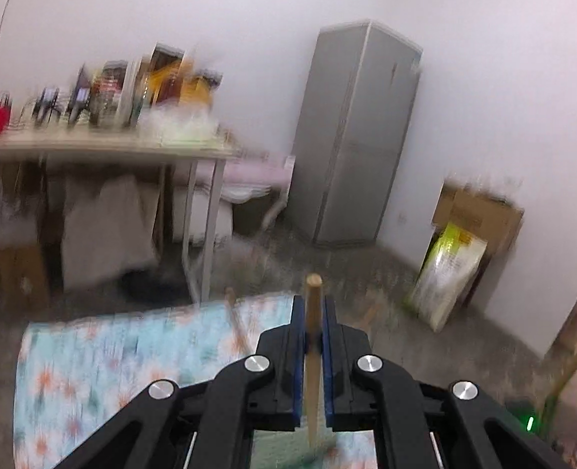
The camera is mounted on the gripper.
- camera-to-spot at (413, 162) distance: 2.21 meters
- est. distance the spot at (248, 126) to the spot at (452, 93): 1.56 meters
- the spot at (494, 31) depth value: 1.45 meters
- less depth (the spot at (248, 126) vs the spot at (52, 284)): The spot at (52, 284)
- nearer the camera, the spot at (73, 263) or the spot at (452, 93): The spot at (73, 263)
- camera-to-spot at (344, 35) distance: 1.82 meters
- est. distance the spot at (494, 31) to the spot at (52, 284): 3.07 meters
